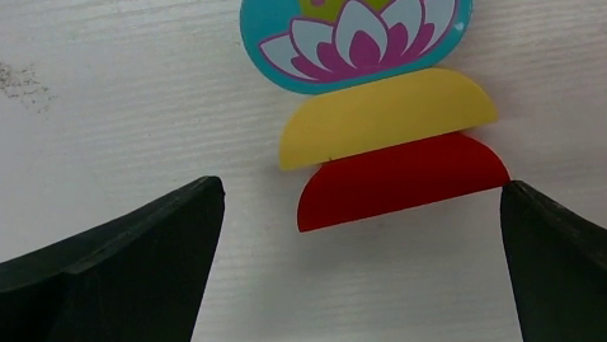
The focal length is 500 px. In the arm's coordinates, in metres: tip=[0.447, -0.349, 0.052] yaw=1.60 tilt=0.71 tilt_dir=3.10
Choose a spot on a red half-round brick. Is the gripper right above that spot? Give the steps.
Red half-round brick: at (400, 182)
Going straight down, the gripper lands at: (357, 189)
Offset right in the image ≈ 0.012 m
Offset up in the image ≈ 0.005 m
Image right, in the arm's axes = (cos(yaw), sin(yaw)) = (cos(1.60), sin(1.60)) = (-0.029, 1.000)
Image up, in the arm's axes = (-sin(yaw), cos(yaw)) = (-1.000, -0.029)
Move = offset right × image right + offset up × image up = 0.012 × (-0.029, 1.000) + 0.005 × (-1.000, -0.029) = (-0.005, 0.012) m
Goal = tip + move = (0.447, -0.349) + (-0.005, 0.012) = (0.442, -0.337) m
Length of the move = √((-0.005)² + 0.012²) = 0.013 m
Lined up (within 0.02 m)? 0.013 < 0.02, so yes
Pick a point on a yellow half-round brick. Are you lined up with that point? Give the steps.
Yellow half-round brick: at (384, 116)
Going straight down, the gripper lands at: (357, 189)
Offset right in the image ≈ 0.008 m
Offset up in the image ≈ 0.024 m
Image right, in the arm's axes = (cos(yaw), sin(yaw)) = (cos(1.60), sin(1.60)) = (-0.029, 1.000)
Image up, in the arm's axes = (-sin(yaw), cos(yaw)) = (-1.000, -0.029)
Move = offset right × image right + offset up × image up = 0.008 × (-0.029, 1.000) + 0.024 × (-1.000, -0.029) = (-0.024, 0.007) m
Goal = tip + move = (0.447, -0.349) + (-0.024, 0.007) = (0.423, -0.342) m
Length of the move = √((-0.024)² + 0.007²) = 0.025 m
Lined up (within 0.02 m)? 0.025 ≥ 0.02, so no
